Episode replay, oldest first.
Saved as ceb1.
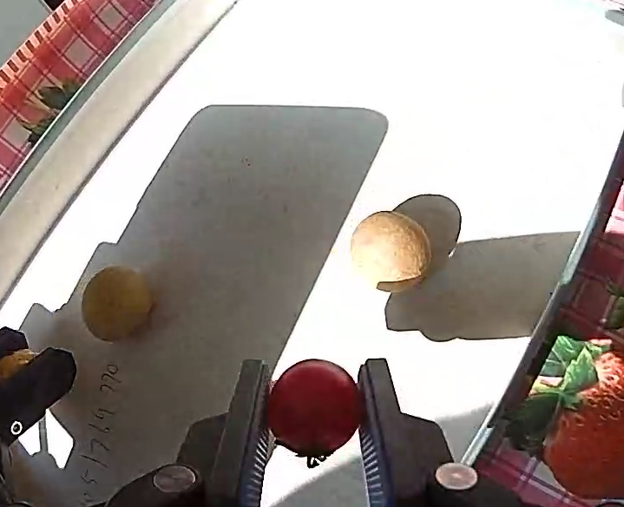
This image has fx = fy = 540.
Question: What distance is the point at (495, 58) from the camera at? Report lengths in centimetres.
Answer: 19.7cm

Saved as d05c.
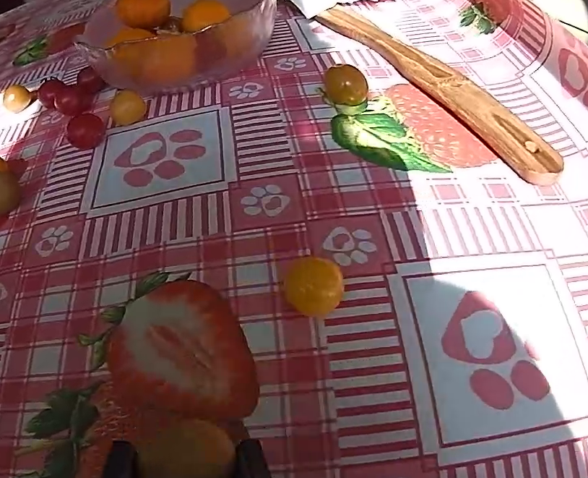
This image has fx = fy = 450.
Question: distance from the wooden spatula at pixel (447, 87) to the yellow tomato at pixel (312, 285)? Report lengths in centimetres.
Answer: 14.9cm

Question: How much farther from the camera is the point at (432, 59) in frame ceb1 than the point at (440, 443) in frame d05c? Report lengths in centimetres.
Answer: 8.7cm

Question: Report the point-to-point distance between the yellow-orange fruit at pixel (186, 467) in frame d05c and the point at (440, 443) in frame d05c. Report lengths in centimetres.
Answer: 7.6cm

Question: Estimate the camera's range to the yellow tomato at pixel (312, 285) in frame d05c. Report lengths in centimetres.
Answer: 14.4cm

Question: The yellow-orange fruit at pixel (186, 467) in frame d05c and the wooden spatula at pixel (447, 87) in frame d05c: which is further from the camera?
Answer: the wooden spatula

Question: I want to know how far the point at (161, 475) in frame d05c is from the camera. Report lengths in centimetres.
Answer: 9.1cm

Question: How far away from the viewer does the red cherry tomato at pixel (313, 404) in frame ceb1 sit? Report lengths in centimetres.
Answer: 10.8cm

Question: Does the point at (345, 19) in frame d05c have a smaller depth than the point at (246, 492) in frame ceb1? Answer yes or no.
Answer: no

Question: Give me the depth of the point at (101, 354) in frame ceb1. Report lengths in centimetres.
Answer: 19.4cm

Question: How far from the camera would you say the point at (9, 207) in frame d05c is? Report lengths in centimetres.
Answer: 19.4cm

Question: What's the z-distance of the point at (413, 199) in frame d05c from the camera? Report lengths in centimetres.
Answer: 18.1cm

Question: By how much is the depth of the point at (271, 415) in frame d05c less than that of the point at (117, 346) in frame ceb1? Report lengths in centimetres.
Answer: 6.6cm

